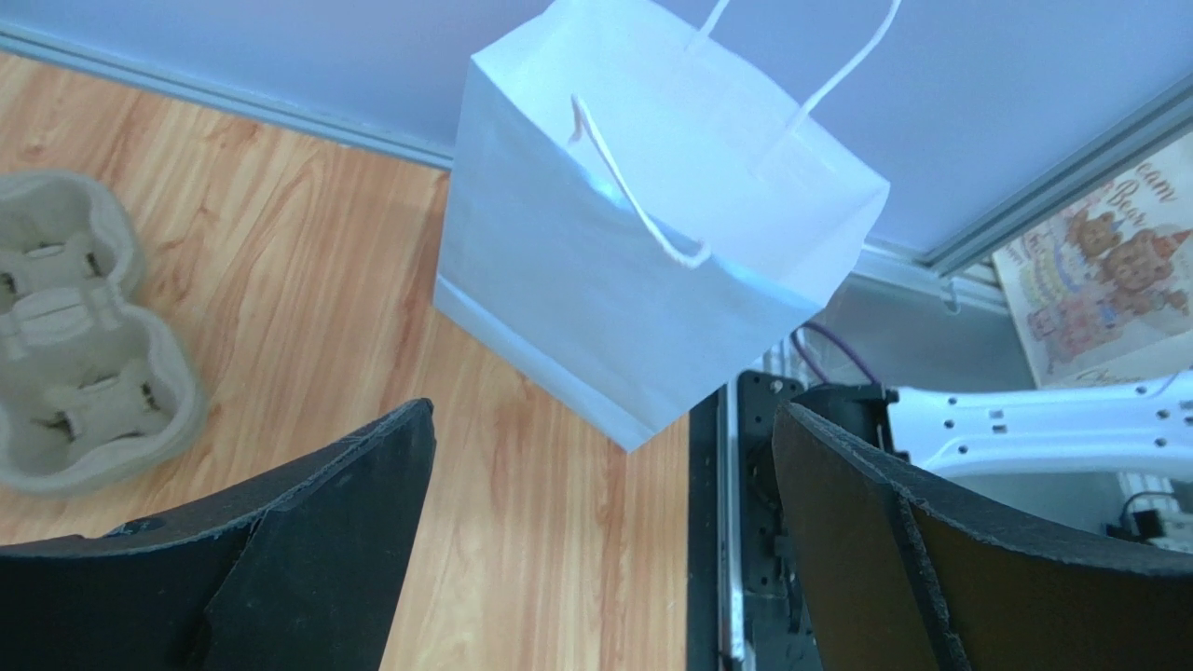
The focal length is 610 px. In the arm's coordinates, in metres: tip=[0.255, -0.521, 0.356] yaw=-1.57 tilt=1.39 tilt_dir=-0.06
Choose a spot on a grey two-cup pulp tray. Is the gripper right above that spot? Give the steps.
Grey two-cup pulp tray: at (76, 349)
Spot straight below the gripper: (463, 583)
Error right in the image ≈ -0.256 m
Error up in the image ≈ 0.115 m
Image right, in the arm's axes = (cos(yaw), sin(yaw)) = (cos(-1.57), sin(-1.57)) = (0.001, -1.000)
Image up, in the arm's axes = (-sin(yaw), cos(yaw)) = (1.000, 0.001)
Move = error right * image right + error up * image up = -0.256 * (0.001, -1.000) + 0.115 * (1.000, 0.001) = (0.115, 0.256) m
Target = tip + move = (0.255, -0.521) + (0.115, 0.256) = (0.370, -0.265) m
Length of the move = sqrt(0.115^2 + 0.256^2) = 0.281 m
Lined up (within 0.02 m)? 0.281 >= 0.02, so no
